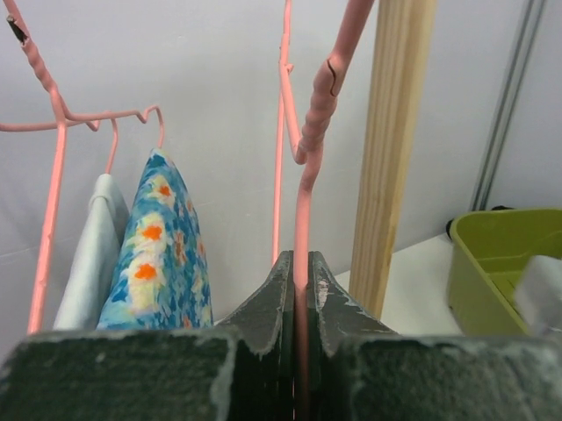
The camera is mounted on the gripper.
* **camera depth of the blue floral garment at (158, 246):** 28.5 centimetres
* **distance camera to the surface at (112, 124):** 47.4 centimetres
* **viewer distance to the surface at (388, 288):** 74.0 centimetres
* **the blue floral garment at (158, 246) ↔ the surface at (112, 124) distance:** 25.7 centimetres
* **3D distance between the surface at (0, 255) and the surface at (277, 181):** 37.5 centimetres
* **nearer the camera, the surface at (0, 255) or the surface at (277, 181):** the surface at (0, 255)
